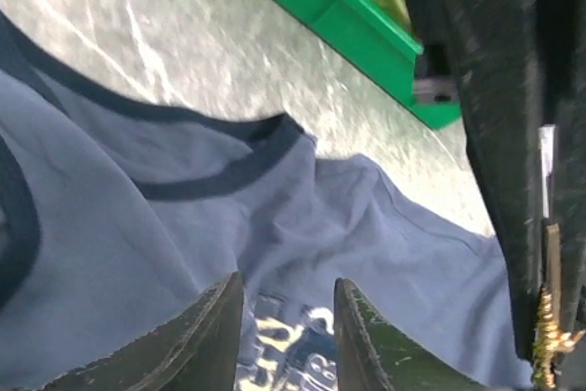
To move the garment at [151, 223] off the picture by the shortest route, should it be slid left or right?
Left.
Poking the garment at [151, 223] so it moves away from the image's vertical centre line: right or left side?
Right.
